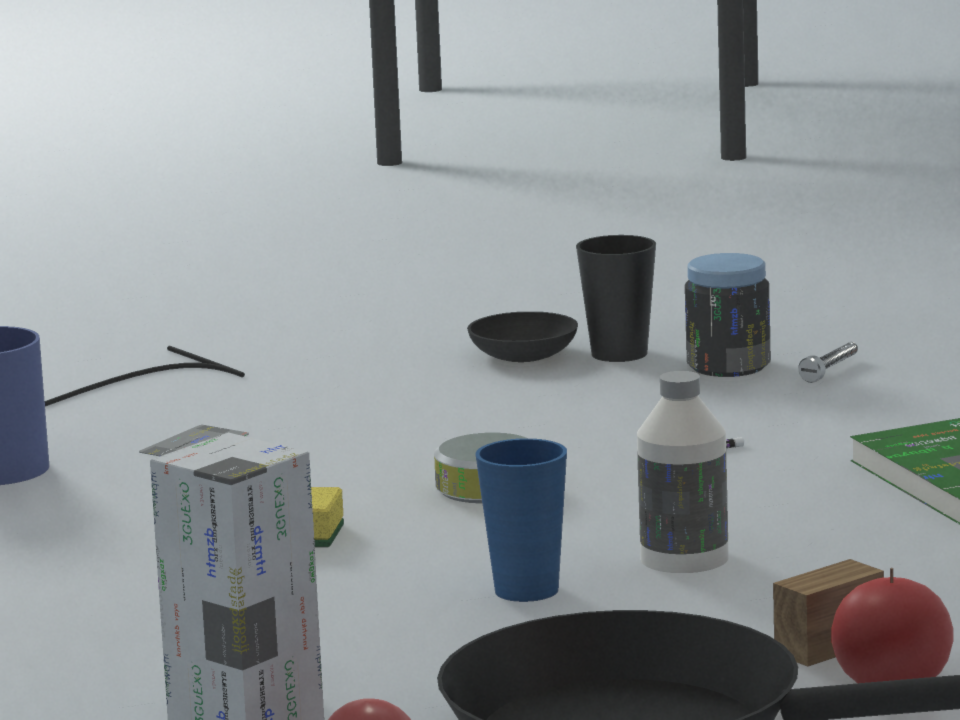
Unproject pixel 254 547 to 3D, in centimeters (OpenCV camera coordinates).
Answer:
(-14.5, 12.0, 239.3)

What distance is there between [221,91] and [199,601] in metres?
2.175

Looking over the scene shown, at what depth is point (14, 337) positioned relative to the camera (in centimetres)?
311.7

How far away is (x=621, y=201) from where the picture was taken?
3.916 meters

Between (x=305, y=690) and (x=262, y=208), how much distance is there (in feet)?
5.088

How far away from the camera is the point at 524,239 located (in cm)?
377.9

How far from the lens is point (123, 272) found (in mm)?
3718

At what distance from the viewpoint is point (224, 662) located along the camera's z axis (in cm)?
241.3

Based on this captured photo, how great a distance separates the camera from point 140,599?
2789mm

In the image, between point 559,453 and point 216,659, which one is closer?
point 216,659

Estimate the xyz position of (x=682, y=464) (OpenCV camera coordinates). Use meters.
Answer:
(0.150, 0.078, 2.772)

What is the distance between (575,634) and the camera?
258.5 centimetres

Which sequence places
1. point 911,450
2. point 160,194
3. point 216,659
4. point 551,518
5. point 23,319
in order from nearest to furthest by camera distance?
point 216,659
point 551,518
point 911,450
point 23,319
point 160,194

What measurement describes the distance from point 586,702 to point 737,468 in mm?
531

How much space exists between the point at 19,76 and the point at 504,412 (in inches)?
64.07

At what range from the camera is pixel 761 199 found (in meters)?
3.899

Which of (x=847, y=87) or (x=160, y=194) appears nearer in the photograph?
(x=160, y=194)
